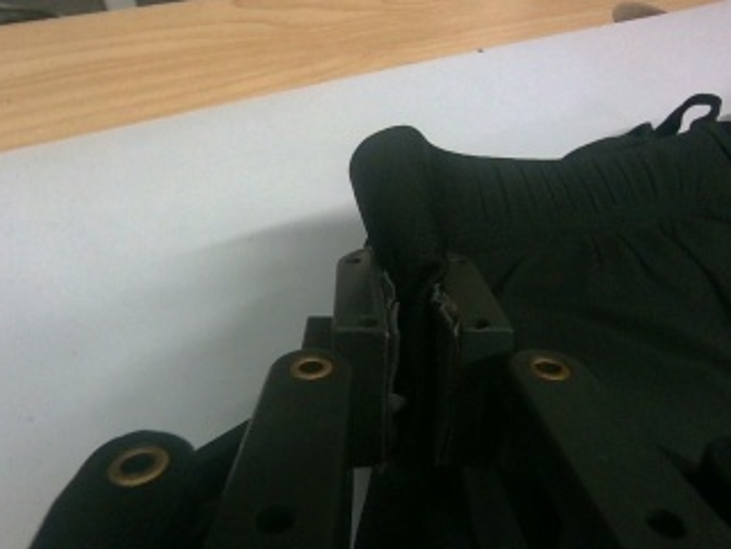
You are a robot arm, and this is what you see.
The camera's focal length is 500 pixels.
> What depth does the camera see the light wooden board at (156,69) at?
around 18.4cm
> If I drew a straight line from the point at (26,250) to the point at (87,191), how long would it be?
around 2.4cm
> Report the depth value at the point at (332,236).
around 15.2cm
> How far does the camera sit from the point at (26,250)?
around 13.2cm
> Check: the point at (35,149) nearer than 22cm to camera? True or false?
true
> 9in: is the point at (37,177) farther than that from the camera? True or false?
false
